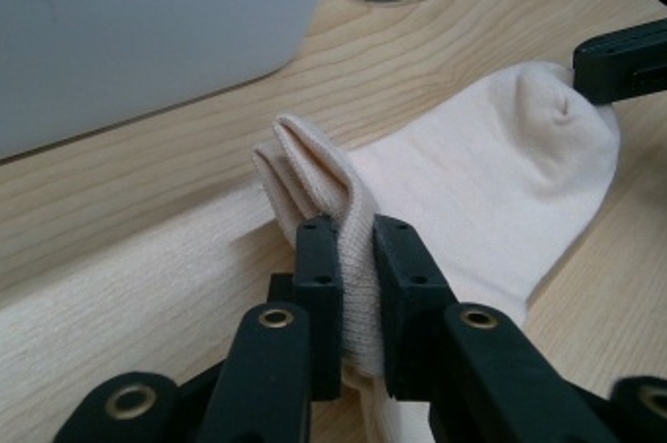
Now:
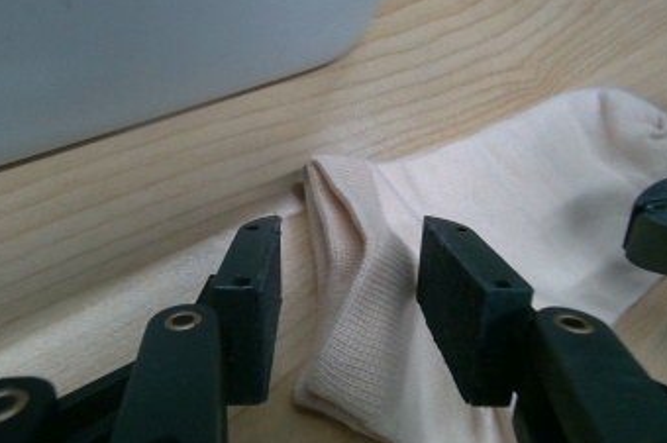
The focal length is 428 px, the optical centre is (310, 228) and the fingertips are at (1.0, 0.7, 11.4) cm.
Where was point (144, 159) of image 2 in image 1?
[117, 155]
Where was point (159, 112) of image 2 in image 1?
[128, 115]
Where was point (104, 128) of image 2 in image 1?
[81, 128]
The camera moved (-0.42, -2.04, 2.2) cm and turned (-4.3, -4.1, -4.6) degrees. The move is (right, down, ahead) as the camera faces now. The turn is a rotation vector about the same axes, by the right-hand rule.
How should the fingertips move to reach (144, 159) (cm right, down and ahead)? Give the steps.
In image 1: (117, 155)
Lens distortion: small
Without the rotation = (117, 155) rotated by (4.3, 4.1, 4.6) degrees = (157, 110)
Shift in y = 110 - 159 = -49 px
Pixels from centre = 110 - 228 = -118 px
Depth = (focal length * move down - pixels from centre * move ahead) / shift = (428 * (-2.04) - (-118) * 2.2) / (-49) = (-873.12 - (-259.6)) / (-49) = -613.52 / (-49) = 12.5 cm
Right of the camera = (x - centre x) * depth / focal length = (144 - 310) * 12.5 / 428 = -4.8 cm
Down from the camera = (y - centre y) * depth / focal length = (159 - 228) * 12.5 / 428 = -2.0 cm
Offset = (right, down, depth) - fingertips = (-4.8, -2.0, 12.5) - (1.0, 0.7, 11.4) = (-5.8, -2.7, 1.1) cm
Between the fingers? no
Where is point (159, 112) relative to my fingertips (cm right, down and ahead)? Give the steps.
In image 1: (128, 115)
Lens distortion: small
Without the rotation = (128, 115) rotated by (4.3, 4.1, 4.6) degrees = (170, 70)
Shift in y = 70 - 112 = -42 px
Pixels from centre = 70 - 228 = -158 px
Depth = (focal length * move down - pixels from centre * move ahead) / shift = (428 * (-2.04) - (-158) * 2.2) / (-42) = (-873.12 - (-347.6)) / (-42) = -525.52 / (-42) = 12.5 cm
Right of the camera = (x - centre x) * depth / focal length = (159 - 310) * 12.5 / 428 = -4.4 cm
Down from the camera = (y - centre y) * depth / focal length = (112 - 228) * 12.5 / 428 = -3.4 cm
Offset = (right, down, depth) - fingertips = (-4.4, -3.4, 12.5) - (1.0, 0.7, 11.4) = (-5.4, -4.1, 1.1) cm
Between the fingers? no
